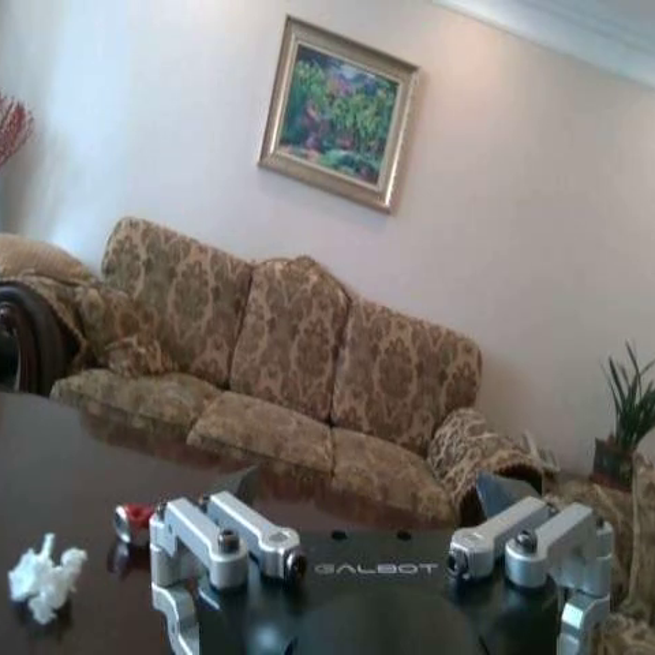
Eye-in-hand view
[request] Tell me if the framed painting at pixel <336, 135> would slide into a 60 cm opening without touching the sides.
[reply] No.
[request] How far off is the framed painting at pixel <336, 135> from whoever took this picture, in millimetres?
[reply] I'd say 2569 mm.
